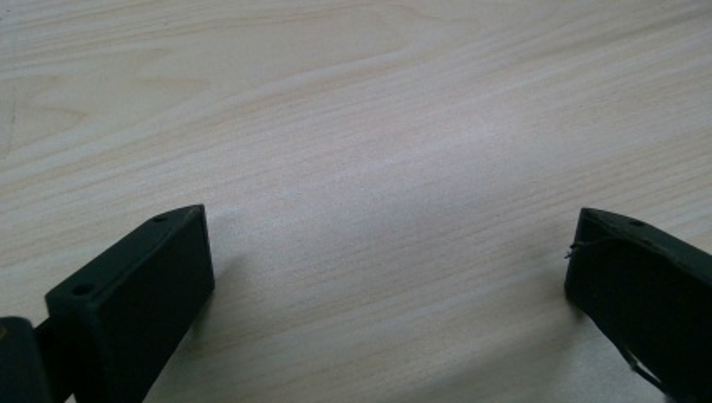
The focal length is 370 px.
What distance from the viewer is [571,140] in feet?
0.390

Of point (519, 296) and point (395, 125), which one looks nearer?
point (519, 296)

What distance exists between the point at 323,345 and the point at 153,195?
69mm

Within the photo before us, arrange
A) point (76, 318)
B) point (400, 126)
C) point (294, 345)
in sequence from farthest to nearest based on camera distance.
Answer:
point (400, 126), point (294, 345), point (76, 318)

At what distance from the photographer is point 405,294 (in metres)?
0.098

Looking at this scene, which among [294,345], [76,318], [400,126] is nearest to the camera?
[76,318]

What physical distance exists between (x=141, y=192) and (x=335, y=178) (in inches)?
2.37

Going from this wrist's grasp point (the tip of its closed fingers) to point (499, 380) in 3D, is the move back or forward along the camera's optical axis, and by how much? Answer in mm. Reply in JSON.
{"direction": "back", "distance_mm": 24}

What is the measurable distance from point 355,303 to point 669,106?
0.127 meters

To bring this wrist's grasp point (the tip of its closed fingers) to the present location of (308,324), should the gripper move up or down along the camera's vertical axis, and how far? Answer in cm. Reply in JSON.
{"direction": "down", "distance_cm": 2.5}

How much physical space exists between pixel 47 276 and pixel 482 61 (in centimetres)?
15.6

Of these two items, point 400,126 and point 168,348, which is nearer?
point 168,348

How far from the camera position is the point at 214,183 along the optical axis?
0.114m

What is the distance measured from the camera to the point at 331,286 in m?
0.100

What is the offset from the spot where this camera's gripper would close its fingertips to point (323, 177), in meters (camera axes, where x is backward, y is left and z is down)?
(-0.001, 0.020, -0.015)

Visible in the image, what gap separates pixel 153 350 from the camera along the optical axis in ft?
0.223

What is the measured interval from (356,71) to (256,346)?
99 millimetres

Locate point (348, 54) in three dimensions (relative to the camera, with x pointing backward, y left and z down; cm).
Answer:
(-13.9, 0.3, -5.6)

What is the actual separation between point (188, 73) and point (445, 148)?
98 mm

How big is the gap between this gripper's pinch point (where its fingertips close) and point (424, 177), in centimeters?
1.9

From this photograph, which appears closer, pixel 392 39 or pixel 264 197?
pixel 264 197

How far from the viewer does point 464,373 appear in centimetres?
9.0

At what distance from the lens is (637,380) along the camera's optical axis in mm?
81

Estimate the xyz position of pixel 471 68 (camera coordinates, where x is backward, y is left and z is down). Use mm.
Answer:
(-134, -42, -50)

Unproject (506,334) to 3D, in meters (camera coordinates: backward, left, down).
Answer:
(-0.095, -0.039, 0.035)

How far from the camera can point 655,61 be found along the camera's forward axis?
135 millimetres

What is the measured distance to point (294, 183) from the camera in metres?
0.113
